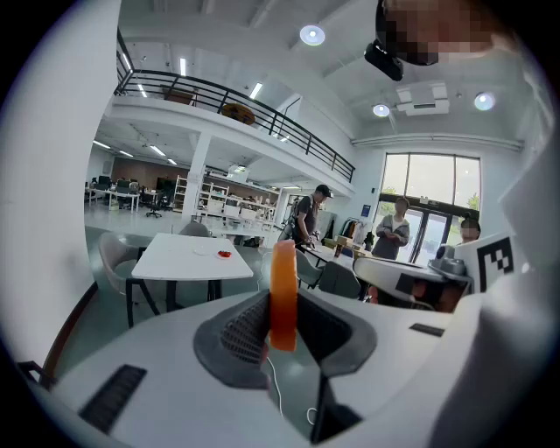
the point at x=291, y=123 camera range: 319.2 centimetres
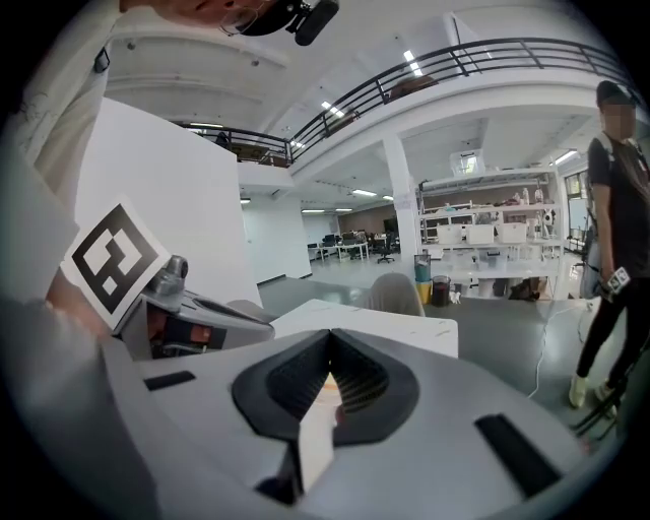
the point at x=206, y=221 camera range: 103.9 centimetres
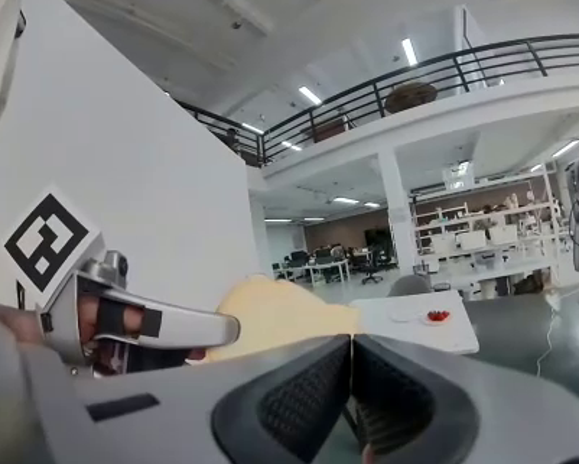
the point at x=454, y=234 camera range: 229.5 centimetres
